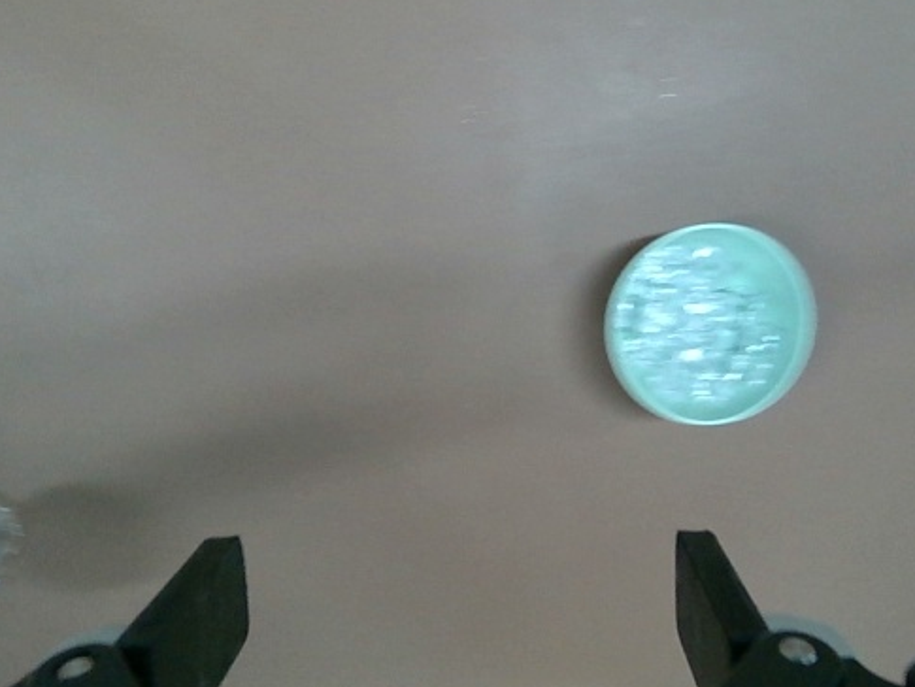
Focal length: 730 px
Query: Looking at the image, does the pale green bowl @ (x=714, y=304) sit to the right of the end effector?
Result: Yes
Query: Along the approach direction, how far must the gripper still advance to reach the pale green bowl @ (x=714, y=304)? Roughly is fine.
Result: About 14 inches along the axis.
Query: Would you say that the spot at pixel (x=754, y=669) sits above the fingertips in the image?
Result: No.
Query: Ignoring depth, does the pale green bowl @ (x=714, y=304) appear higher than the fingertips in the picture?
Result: Yes.
